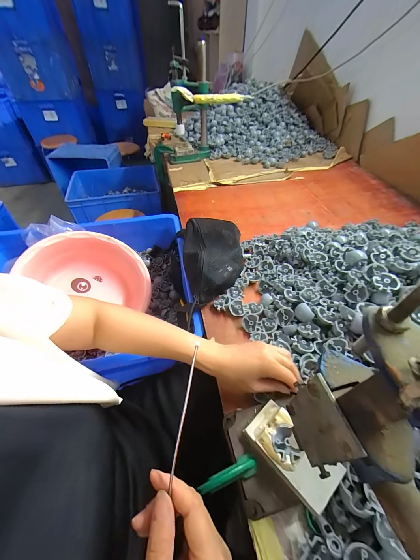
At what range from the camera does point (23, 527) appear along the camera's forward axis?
0.158 metres

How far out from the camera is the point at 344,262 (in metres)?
0.466

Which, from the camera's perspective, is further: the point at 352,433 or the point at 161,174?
the point at 161,174

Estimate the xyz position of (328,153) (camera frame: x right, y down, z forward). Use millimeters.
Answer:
(627, -667, 1189)

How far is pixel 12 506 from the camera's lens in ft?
0.517

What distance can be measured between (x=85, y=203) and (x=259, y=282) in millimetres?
1393

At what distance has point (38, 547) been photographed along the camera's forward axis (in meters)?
0.160

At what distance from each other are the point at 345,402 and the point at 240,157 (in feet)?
3.915

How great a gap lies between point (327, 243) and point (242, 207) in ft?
1.094

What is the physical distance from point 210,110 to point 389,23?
2.769 ft

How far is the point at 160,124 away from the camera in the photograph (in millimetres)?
1672

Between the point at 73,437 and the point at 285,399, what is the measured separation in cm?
27.6

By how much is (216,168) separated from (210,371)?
965 millimetres

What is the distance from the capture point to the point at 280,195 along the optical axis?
2.773 ft

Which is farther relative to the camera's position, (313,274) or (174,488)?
(313,274)

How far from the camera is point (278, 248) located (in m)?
0.590

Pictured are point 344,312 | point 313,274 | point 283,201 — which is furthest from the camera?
point 283,201

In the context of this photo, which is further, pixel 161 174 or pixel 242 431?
pixel 161 174

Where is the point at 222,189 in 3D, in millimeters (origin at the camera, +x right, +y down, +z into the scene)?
(52, -366, 908)

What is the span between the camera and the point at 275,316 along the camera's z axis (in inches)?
17.66

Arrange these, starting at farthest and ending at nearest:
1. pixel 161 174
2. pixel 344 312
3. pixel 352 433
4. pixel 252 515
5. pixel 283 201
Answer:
pixel 161 174 → pixel 283 201 → pixel 344 312 → pixel 252 515 → pixel 352 433

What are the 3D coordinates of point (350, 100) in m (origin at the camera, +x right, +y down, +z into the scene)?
(0.801, -1.024, 1.280)

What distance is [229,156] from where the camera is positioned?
1145mm
